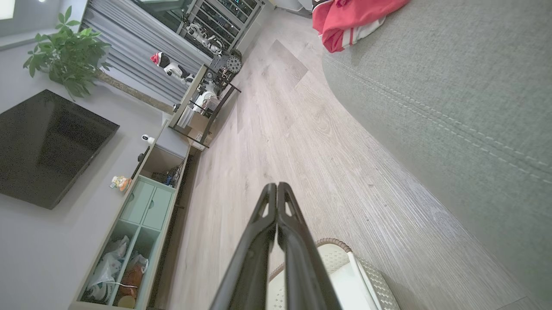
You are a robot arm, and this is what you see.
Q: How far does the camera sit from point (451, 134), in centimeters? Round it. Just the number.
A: 18
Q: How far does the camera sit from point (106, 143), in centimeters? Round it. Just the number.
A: 229
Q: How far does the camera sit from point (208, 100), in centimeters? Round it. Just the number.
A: 303
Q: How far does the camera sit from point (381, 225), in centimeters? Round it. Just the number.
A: 54
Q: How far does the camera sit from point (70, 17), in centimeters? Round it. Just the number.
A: 301
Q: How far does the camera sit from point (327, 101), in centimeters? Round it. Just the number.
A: 98
